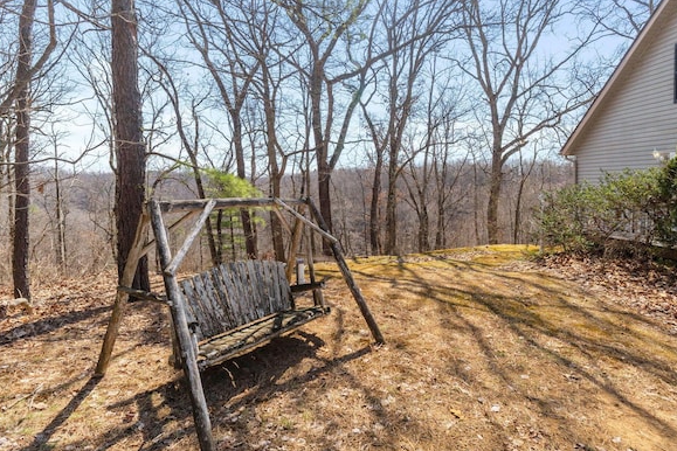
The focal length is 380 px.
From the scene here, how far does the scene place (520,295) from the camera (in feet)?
20.9

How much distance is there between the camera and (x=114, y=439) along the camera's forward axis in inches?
112

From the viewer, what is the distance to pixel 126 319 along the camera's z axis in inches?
211

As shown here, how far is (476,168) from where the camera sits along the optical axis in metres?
28.9

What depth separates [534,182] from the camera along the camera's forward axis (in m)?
33.4

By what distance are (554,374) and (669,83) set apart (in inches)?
398

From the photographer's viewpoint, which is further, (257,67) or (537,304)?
(257,67)

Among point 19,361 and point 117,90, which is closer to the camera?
point 19,361

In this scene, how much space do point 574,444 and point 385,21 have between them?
1527 centimetres

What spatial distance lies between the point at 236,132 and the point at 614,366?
12.8 metres

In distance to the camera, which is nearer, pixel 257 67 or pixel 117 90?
pixel 117 90

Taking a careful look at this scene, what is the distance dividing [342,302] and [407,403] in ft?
9.20

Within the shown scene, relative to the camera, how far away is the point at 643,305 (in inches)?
230

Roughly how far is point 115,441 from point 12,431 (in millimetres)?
822

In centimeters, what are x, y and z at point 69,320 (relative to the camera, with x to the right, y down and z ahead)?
(-372, 132, 534)

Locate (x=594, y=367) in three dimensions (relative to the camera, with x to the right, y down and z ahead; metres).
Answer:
(2.67, 1.48, 3.97)

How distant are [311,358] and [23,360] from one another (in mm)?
3043

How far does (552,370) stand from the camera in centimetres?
389

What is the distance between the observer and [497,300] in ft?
19.9

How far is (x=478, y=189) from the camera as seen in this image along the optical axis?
32560mm

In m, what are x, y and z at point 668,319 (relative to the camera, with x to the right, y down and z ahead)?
(4.65, 1.32, 5.34)

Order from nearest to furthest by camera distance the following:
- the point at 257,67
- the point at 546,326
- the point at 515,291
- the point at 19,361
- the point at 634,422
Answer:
the point at 634,422, the point at 19,361, the point at 546,326, the point at 515,291, the point at 257,67

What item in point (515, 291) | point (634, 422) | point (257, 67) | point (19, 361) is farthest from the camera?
point (257, 67)
